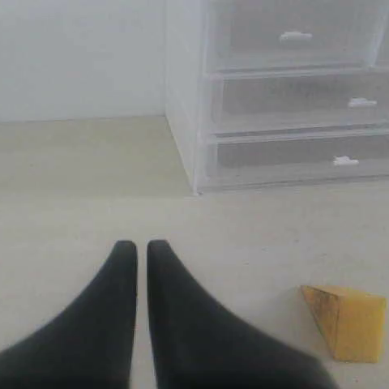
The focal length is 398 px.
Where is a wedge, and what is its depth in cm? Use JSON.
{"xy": [347, 320], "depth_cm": 29.0}
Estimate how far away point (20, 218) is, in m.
0.458
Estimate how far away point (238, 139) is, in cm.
45.7
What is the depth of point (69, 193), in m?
0.499
